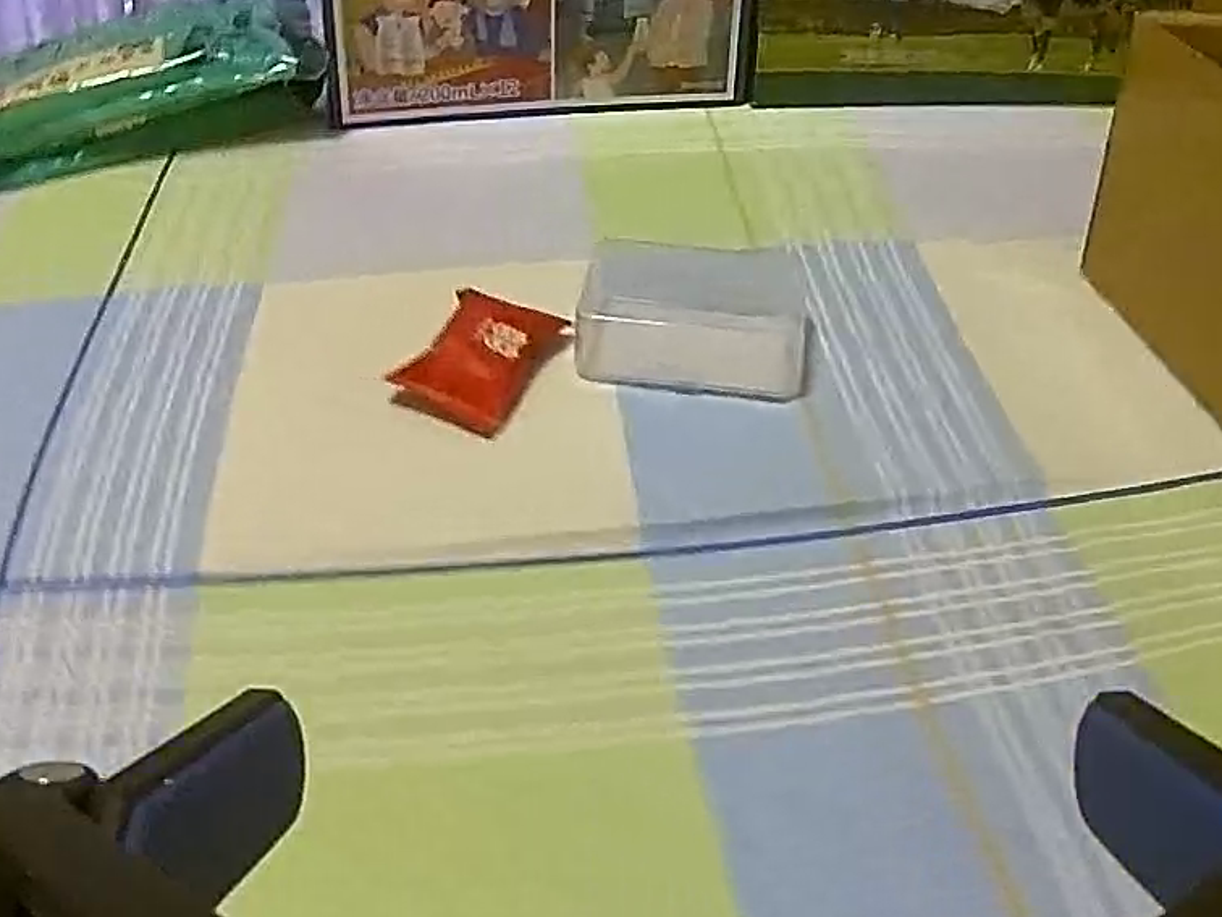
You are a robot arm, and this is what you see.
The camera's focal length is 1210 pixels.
In a horizontally flipped copy of this image, which side of the red packet seen at (480, 361) would the green wrapped pack be on, right or left?
Answer:
right
If a caption for this image read 'the green wrapped pack is on the left, the red packet seen at (480, 361) is on the right', would the caption contain an error?
Answer:
no
Which has less clearance from the photo's bottom edge, the green wrapped pack or the red packet seen at (480, 361)?
Answer:
the red packet
With y growing downward, would a filter keeping objects whose y is greater than the y of the green wrapped pack keep the red packet seen at (480, 361)?
Answer:
yes
